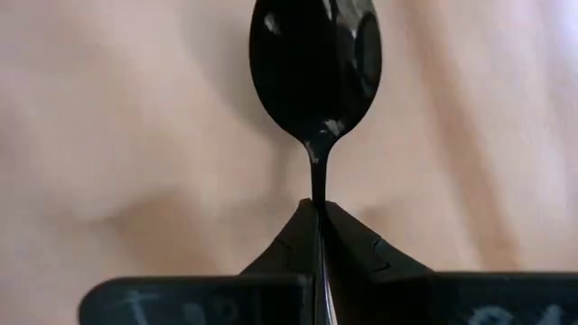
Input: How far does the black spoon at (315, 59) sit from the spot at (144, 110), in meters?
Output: 0.060
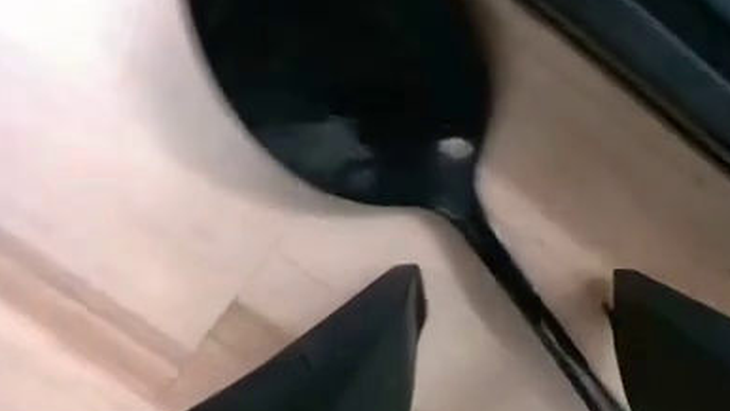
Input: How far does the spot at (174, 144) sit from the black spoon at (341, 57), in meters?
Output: 0.028
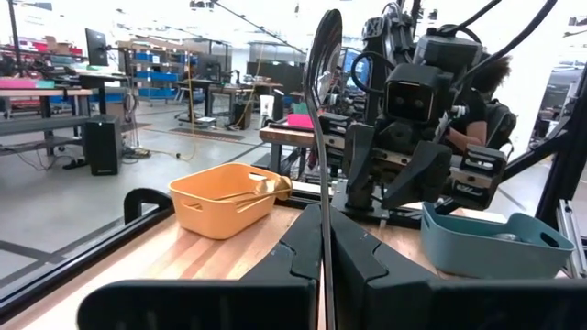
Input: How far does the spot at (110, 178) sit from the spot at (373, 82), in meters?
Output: 3.252
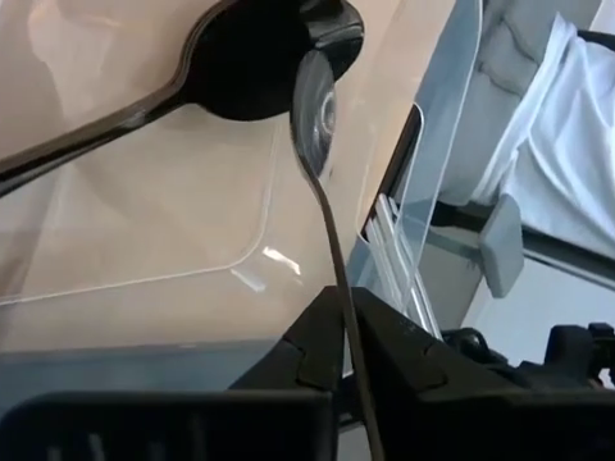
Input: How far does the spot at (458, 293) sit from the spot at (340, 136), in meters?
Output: 2.344
